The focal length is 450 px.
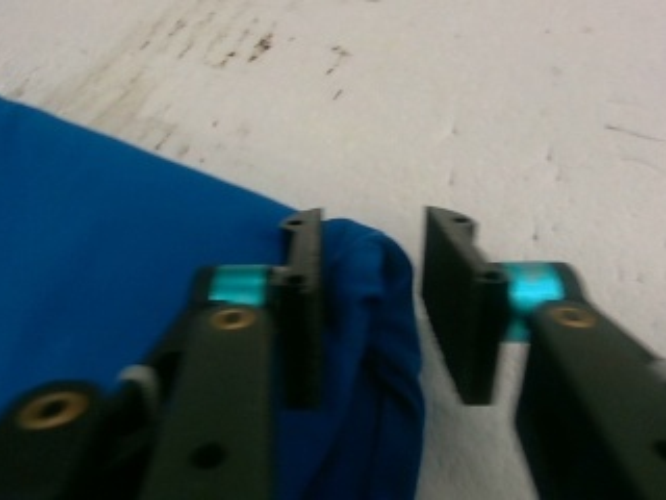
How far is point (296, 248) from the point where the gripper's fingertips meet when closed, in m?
0.028

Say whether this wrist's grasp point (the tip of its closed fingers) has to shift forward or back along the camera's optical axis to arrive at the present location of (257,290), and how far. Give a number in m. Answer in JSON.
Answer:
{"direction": "back", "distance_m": 0.032}

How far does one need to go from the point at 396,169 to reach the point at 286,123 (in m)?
0.043

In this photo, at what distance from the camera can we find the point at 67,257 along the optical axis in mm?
136

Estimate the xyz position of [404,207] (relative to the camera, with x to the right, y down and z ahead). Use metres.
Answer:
(0.021, -0.012, 0.130)

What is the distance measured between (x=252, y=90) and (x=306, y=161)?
4.2cm

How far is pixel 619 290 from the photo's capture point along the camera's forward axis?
0.357 feet

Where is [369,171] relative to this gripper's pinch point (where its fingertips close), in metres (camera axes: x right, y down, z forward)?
(0.003, -0.030, 0.025)

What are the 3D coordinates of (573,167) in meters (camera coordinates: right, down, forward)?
(0.067, -0.023, 0.127)

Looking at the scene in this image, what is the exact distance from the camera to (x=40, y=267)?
0.450ft

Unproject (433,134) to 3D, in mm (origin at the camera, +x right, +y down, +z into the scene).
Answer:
(31, -36, 141)

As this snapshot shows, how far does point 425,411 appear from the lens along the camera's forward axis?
0.302 feet

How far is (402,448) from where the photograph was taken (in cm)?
8.9

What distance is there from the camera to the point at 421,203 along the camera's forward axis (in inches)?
5.11

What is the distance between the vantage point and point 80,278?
132 mm

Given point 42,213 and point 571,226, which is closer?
point 571,226

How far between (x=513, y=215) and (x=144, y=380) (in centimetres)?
10.0

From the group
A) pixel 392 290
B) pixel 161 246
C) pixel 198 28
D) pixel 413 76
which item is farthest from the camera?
pixel 198 28

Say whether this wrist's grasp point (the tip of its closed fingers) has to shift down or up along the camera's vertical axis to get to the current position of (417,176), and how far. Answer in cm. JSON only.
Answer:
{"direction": "up", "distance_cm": 2.8}

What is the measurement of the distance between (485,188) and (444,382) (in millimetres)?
60

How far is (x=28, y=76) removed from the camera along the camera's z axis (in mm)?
195

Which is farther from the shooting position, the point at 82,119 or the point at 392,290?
the point at 82,119

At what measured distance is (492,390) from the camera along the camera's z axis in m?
0.083

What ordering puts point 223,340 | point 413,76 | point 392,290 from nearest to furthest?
1. point 223,340
2. point 392,290
3. point 413,76

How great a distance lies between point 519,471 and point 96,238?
0.422 feet

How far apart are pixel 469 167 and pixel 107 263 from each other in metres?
0.110

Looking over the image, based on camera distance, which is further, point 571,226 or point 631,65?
point 631,65
